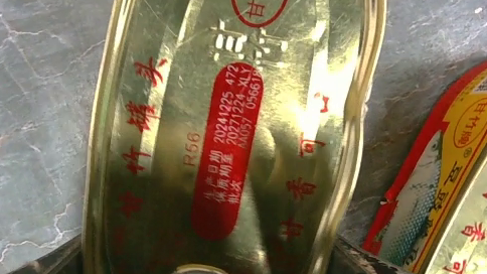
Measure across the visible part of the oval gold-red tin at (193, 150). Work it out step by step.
True size ≈ 7.7 cm
Edge pixels: (90, 132), (356, 181)
Apparent size = √((356 − 90)² + (181 − 132)²) = 270 px
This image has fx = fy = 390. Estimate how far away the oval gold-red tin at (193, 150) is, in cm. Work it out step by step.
Distance from the camera = focal length × true size ÷ apparent size = 390 × 7.7 ÷ 270 = 11.1 cm
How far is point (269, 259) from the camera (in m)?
0.114
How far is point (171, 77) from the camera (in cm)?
10.4
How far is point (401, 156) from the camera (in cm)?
15.3
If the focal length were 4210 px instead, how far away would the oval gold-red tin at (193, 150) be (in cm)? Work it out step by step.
Distance from the camera = focal length × true size ÷ apparent size = 4210 × 7.7 ÷ 270 = 120.1 cm
